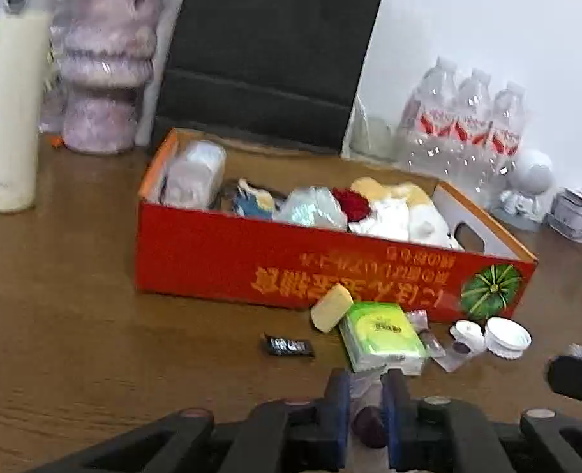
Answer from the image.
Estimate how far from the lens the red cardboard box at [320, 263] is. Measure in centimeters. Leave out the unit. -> 34.0
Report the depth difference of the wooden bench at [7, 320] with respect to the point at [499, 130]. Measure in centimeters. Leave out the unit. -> -40.7
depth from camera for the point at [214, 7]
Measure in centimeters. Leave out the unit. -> 54.7
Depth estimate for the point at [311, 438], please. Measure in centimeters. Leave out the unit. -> 9.0
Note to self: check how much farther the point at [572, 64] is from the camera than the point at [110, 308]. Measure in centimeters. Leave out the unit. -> 36.5
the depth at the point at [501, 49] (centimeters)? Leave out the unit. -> 67.2
